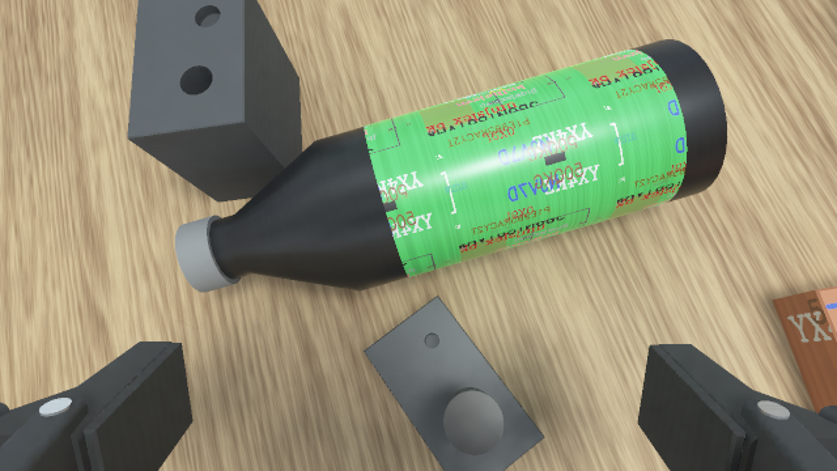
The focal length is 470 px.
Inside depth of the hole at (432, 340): 0.5cm
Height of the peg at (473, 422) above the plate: 3.6cm
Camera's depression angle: 73°
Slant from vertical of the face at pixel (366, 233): 53°
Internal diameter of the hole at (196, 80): 1.3cm
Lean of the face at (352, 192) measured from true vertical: 81°
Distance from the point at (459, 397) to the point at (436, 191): 7.1cm
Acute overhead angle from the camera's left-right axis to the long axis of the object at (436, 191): 15°
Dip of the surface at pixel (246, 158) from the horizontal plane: 90°
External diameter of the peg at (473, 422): 2.0cm
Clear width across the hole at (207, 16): 1.0cm
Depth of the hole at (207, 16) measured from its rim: 0.5cm
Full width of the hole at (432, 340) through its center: 0.6cm
